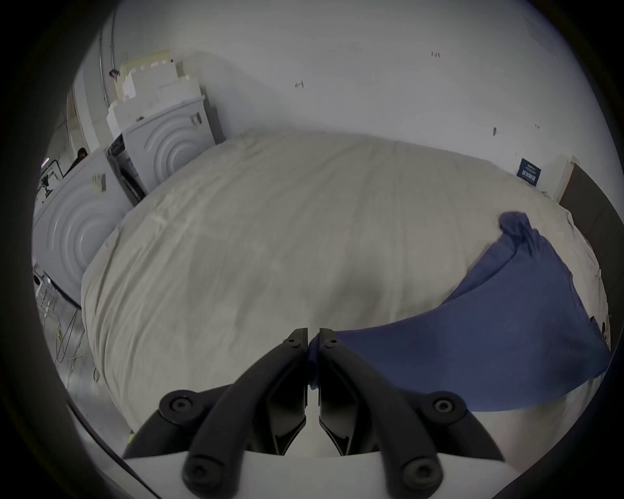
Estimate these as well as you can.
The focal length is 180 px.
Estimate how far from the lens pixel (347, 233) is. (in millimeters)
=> 284 millimeters
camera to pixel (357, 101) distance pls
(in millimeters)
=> 657 millimeters
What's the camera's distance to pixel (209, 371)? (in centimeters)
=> 16.2 centimeters
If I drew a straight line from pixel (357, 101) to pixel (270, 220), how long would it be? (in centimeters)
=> 77.1 centimeters
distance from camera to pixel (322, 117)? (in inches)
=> 30.5 inches
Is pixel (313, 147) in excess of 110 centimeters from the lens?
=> no
